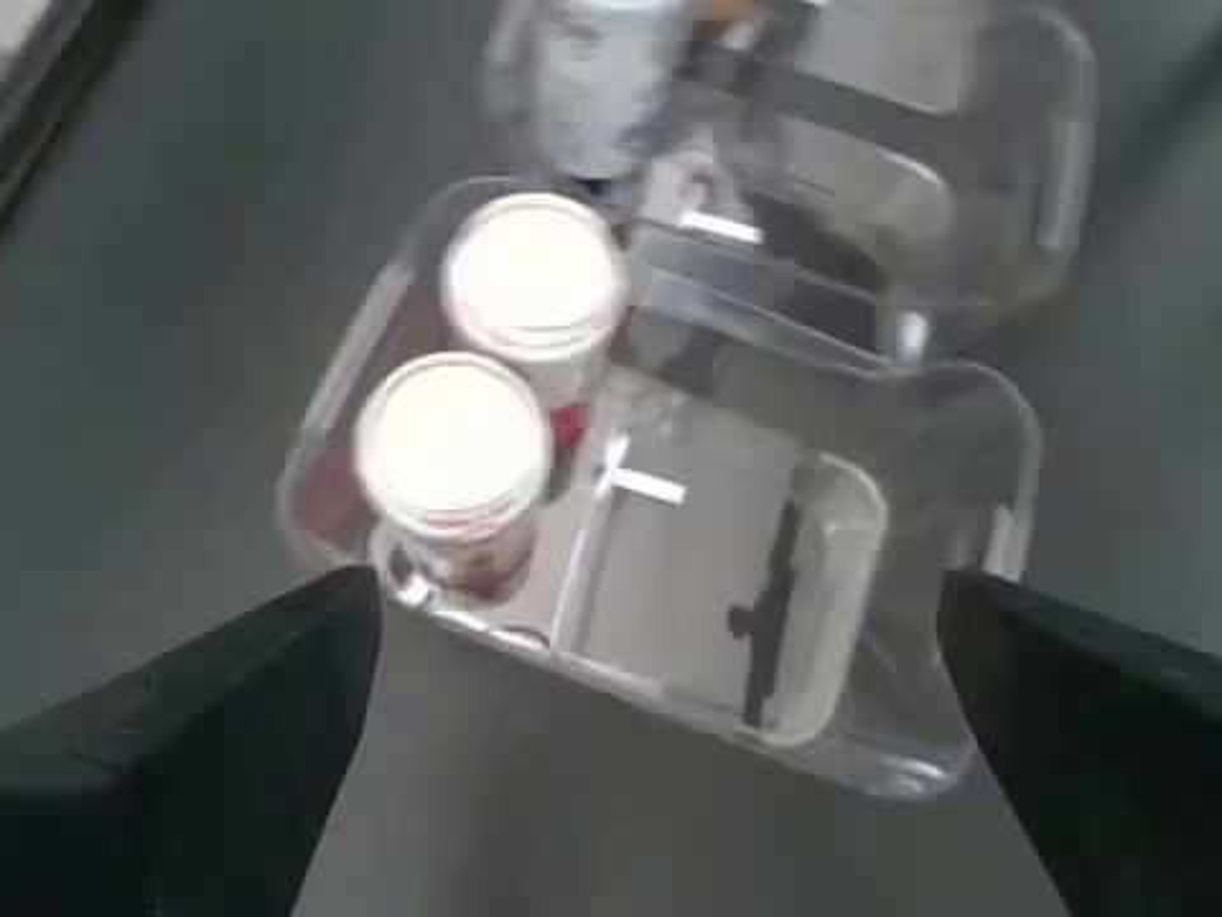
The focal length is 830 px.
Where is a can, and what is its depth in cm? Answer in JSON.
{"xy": [451, 441], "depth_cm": 25.6}
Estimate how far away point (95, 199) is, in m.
0.411
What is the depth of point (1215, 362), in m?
0.456
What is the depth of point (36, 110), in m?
0.415
